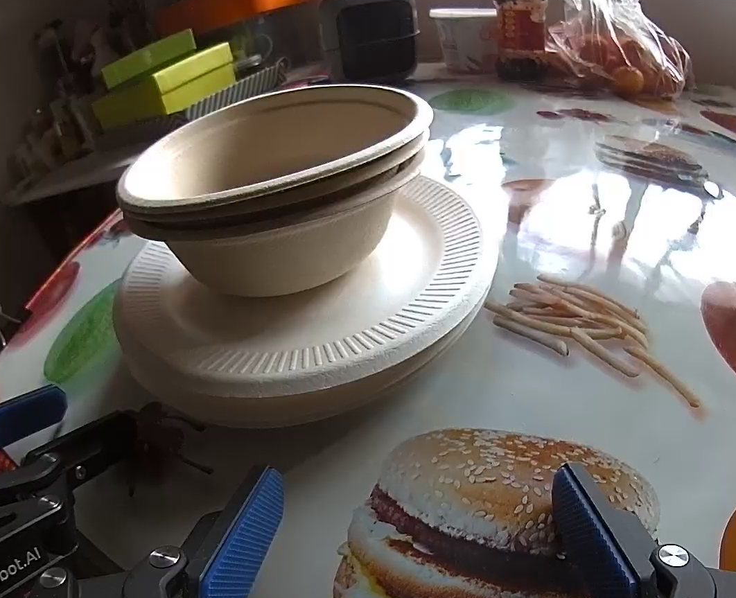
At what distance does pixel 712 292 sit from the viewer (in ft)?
0.506

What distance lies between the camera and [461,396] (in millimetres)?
142

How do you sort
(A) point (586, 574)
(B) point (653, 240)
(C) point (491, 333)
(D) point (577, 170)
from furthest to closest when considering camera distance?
(D) point (577, 170), (B) point (653, 240), (C) point (491, 333), (A) point (586, 574)

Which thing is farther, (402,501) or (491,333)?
(491,333)

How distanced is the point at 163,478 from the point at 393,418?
91mm

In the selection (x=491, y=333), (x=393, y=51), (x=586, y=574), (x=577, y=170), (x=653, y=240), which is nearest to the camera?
(x=586, y=574)

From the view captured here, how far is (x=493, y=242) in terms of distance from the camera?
6.97 inches

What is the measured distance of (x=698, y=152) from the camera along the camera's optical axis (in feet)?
0.886

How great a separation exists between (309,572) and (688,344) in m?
0.164

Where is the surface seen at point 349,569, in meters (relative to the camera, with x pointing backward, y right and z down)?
(-0.103, -0.007, 0.076)

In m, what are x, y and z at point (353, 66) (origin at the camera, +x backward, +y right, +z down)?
(-0.459, -0.023, -0.279)

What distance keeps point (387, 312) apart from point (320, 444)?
53 mm

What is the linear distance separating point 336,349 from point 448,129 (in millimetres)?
262

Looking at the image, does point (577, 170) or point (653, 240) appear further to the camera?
point (577, 170)

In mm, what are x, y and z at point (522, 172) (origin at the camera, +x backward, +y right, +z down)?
(-257, 98, -85)

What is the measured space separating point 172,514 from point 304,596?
0.193 ft

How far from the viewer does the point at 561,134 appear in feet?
0.989

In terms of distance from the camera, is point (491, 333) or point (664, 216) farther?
point (664, 216)

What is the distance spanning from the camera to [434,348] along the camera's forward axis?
138 mm

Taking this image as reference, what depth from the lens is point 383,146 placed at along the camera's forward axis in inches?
4.96

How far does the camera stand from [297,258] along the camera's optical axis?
0.478 feet

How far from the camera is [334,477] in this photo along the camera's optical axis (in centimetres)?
12.7

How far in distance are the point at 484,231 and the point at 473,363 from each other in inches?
2.47
